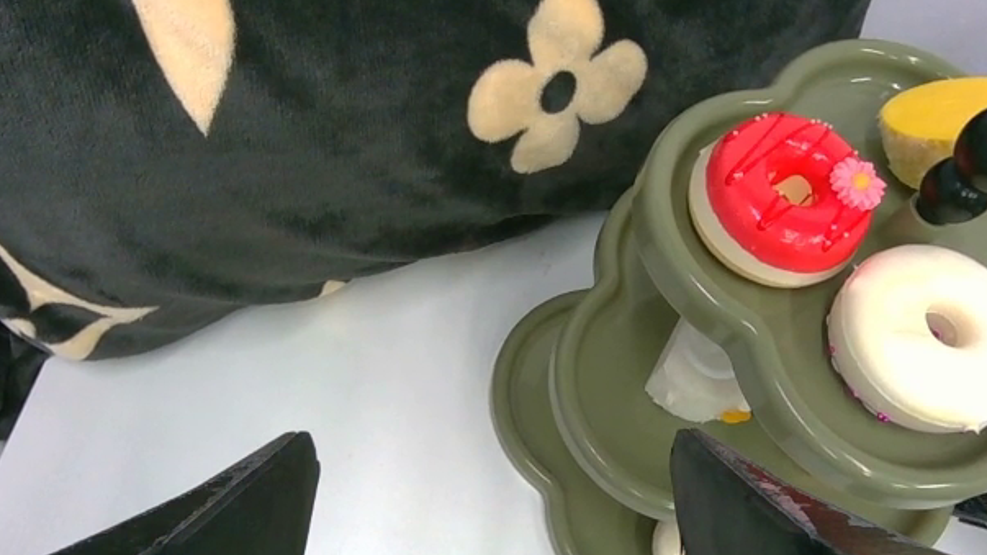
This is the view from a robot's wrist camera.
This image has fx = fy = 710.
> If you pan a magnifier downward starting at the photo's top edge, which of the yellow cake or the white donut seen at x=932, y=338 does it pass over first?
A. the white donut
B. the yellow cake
B. the yellow cake
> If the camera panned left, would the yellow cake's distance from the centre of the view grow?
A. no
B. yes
B. yes
